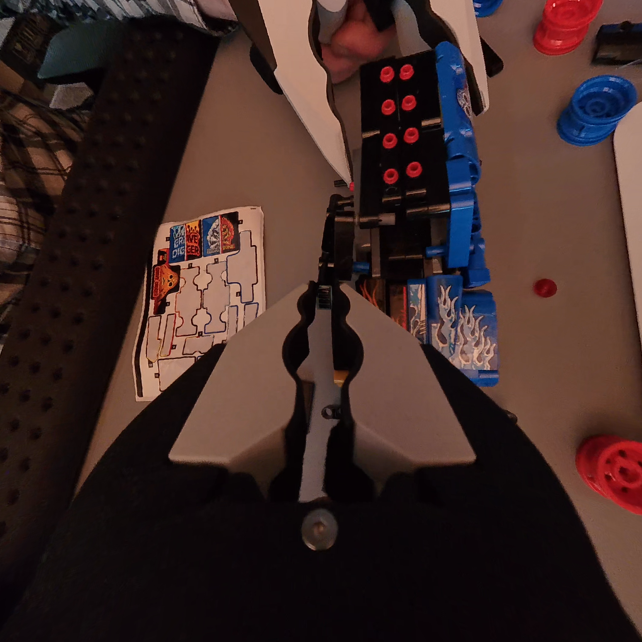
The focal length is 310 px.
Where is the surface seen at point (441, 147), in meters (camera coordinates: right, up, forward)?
(0.048, 0.069, 0.121)

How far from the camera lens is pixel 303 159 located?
240 millimetres

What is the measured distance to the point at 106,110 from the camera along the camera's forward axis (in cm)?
27.6

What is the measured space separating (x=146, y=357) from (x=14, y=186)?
210 millimetres

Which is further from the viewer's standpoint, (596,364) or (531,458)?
(596,364)

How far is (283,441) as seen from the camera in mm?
70

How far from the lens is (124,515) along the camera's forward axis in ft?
0.181

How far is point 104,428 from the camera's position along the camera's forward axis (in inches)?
9.42

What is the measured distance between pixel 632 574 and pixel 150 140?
0.412 metres

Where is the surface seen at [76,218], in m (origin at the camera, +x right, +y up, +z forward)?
(-0.204, 0.086, 0.259)

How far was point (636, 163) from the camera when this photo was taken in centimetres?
17.8

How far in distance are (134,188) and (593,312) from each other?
331 mm

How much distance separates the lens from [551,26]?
193 mm

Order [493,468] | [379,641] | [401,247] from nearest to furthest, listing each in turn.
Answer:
1. [379,641]
2. [493,468]
3. [401,247]

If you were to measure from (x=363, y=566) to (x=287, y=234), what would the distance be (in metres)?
0.213

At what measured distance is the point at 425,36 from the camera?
149mm

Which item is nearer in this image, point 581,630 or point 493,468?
point 581,630

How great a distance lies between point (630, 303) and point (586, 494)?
0.105m

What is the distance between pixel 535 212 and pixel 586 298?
0.060 m

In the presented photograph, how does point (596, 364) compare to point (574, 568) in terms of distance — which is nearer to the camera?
point (574, 568)

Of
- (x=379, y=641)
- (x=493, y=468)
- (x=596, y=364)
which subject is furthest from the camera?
(x=596, y=364)

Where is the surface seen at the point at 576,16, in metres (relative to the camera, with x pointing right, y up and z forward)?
(0.162, 0.195, 0.192)

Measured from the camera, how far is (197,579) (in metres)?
0.045
